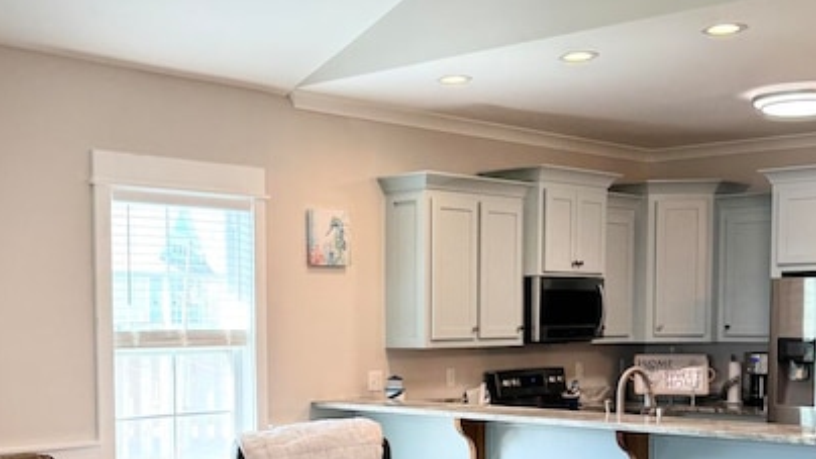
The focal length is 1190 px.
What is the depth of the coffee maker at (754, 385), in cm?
776.2
